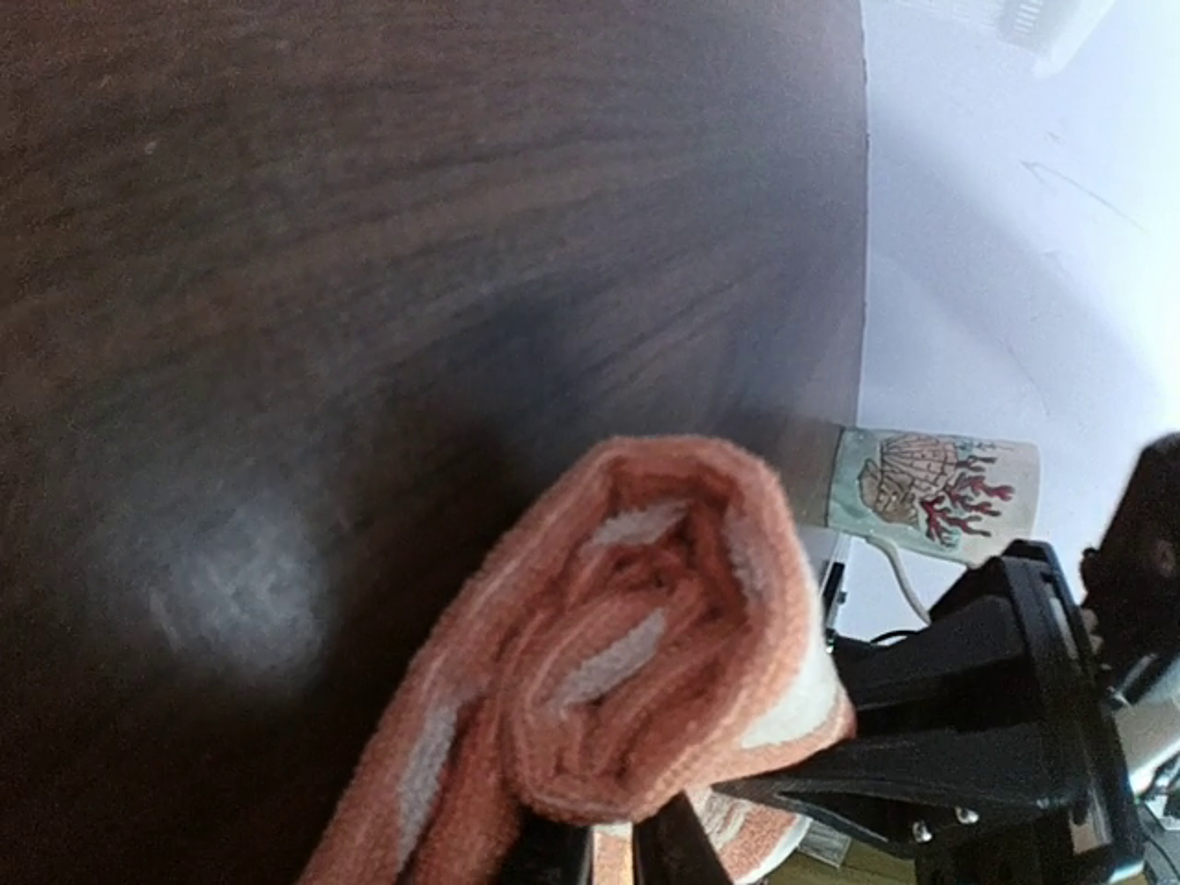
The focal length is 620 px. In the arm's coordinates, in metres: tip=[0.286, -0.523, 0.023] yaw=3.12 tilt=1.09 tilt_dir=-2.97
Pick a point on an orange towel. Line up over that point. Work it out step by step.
Orange towel: at (629, 659)
Where the gripper would land: (530, 751)
Gap right in the picture ≈ -0.010 m (as if seen from straight overhead; perspective puts the point's pixel right of the landing spot)
Gap up in the picture ≈ 0.033 m
Picture right, in the arm's axes = (cos(yaw), sin(yaw)) = (cos(3.12), sin(3.12)) = (-1.000, 0.022)
Picture up, in the arm's axes = (-sin(yaw), cos(yaw)) = (-0.022, -1.000)
Move = gap right × picture right + gap up × picture up = -0.010 × (-1.000, 0.022) + 0.033 × (-0.022, -1.000) = (0.009, -0.033) m
Goal = tip + move = (0.286, -0.523) + (0.009, -0.033) = (0.295, -0.556) m
Length of the move = √(0.009² + (-0.033)²) = 0.034 m
Already lined up (within 0.02 m)? 0.034 ≥ 0.02, so no
